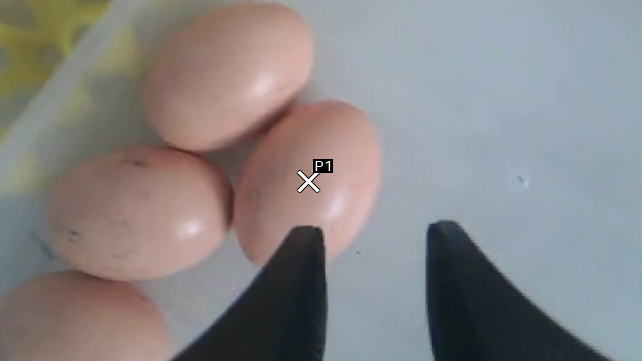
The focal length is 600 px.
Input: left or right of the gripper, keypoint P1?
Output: left
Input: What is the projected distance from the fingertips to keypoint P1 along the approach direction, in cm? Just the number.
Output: 5.4
